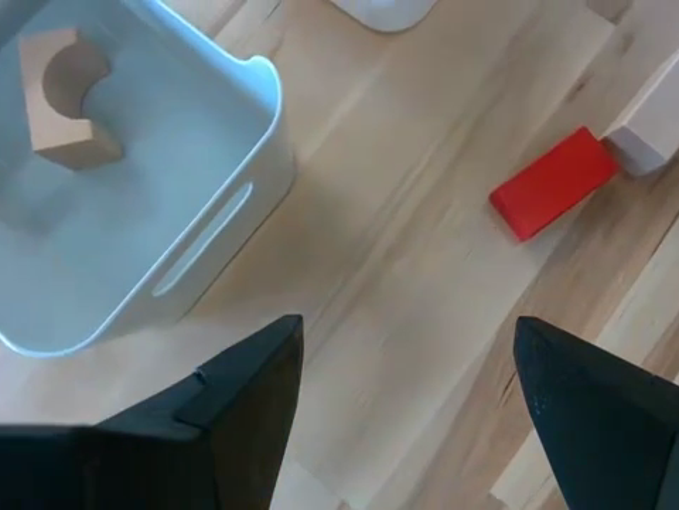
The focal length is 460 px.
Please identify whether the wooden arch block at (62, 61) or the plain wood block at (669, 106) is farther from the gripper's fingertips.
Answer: The wooden arch block
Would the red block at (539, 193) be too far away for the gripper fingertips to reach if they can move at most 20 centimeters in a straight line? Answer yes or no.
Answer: No
